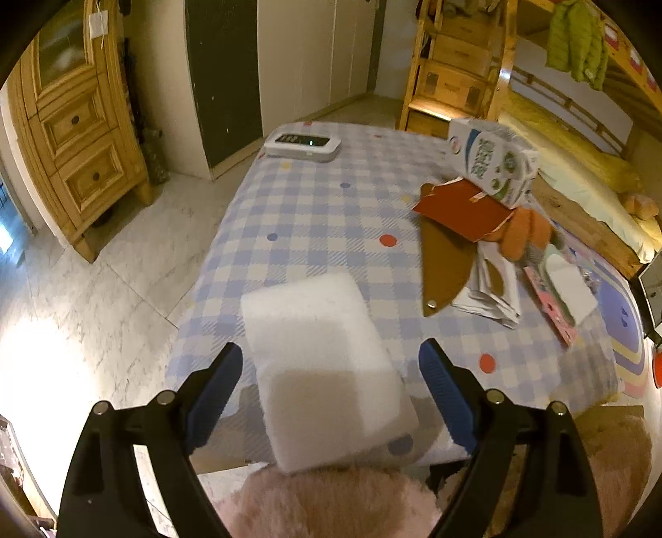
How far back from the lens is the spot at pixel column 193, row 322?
The distance from the camera to the spot at pixel column 193, row 322 comes out to 16.3 centimetres.

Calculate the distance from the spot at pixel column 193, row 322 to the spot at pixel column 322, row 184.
Straight-line distance, the spot at pixel column 193, row 322 to the spot at pixel column 322, row 184: 18.7 centimetres.

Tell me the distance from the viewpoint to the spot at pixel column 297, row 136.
Seen from the camera, the spot at pixel column 297, row 136 lies at a depth of 30.4 centimetres.

